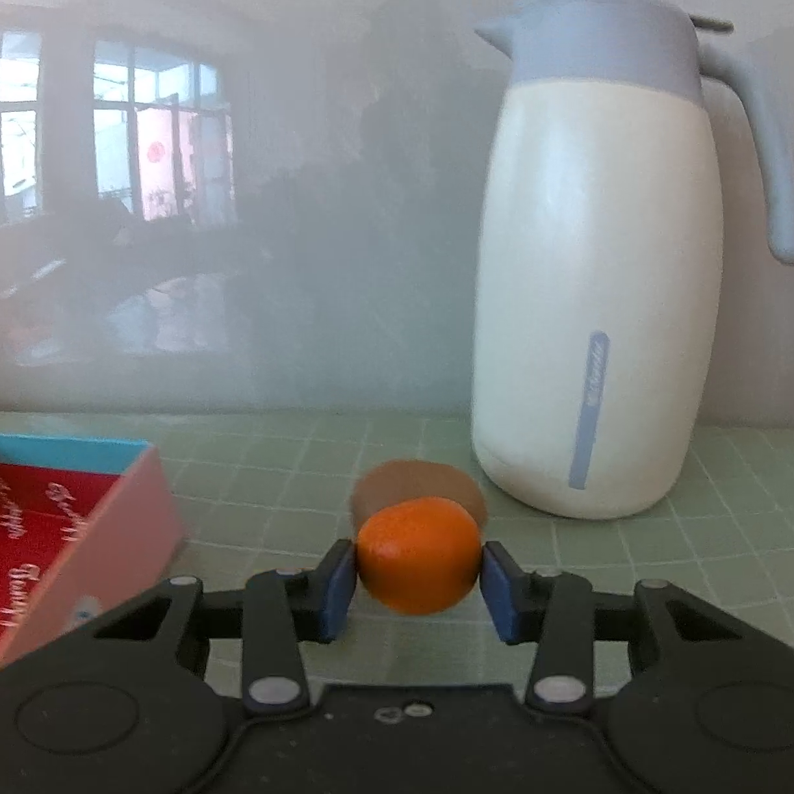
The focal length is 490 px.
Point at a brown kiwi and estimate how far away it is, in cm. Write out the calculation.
Pixel: (417, 483)
Edges: (351, 495), (481, 493)
Apparent span = √((481 − 351)² + (495 − 493)²) = 130 px
True span ≈ 5.7 cm
Depth = focal length × true span / apparent span = 490 × 5.7 / 130 = 21.5 cm
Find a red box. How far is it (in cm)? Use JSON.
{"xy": [27, 516], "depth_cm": 22.9}
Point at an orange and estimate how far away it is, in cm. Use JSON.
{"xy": [416, 556], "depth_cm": 11.7}
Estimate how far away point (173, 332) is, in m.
0.357
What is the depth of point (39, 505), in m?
0.231
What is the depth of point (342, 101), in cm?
26.2
